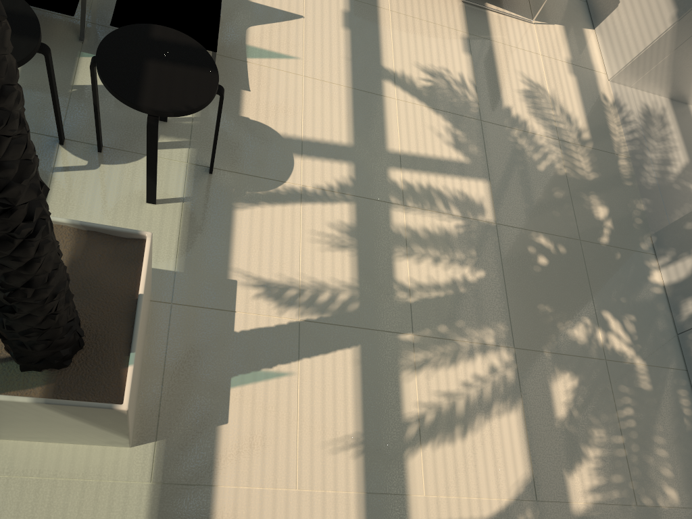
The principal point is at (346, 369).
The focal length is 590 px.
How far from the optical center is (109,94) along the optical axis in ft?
13.7

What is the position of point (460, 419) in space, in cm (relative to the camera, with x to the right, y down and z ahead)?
(78, 35, 400)

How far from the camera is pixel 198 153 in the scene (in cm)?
421

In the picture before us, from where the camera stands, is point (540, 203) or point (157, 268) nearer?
point (157, 268)

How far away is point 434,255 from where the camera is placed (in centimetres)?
451

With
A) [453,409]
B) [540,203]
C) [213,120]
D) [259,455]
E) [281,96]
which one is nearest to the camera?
[259,455]

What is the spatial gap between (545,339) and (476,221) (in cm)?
111

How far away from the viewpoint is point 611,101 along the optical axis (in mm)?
6033

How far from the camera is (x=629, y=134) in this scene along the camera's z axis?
591 centimetres

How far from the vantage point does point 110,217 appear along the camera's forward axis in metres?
3.80

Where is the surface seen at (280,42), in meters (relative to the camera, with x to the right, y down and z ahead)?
(-0.54, -2.72, 4.91)

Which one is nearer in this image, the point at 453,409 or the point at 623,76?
the point at 453,409

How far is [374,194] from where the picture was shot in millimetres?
4562

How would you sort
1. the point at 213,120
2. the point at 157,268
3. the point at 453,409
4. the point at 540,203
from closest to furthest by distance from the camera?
the point at 157,268
the point at 453,409
the point at 213,120
the point at 540,203

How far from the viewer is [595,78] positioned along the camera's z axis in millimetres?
6111

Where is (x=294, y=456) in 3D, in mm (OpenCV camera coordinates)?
(-311, 526, 3550)

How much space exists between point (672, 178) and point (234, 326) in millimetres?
4740

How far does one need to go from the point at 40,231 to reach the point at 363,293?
2511mm

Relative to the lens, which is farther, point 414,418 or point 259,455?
point 414,418

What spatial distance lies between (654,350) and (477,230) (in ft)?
5.76

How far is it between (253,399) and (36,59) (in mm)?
2865

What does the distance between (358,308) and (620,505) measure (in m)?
2.30

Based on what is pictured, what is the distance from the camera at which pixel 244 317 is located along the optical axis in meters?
3.81
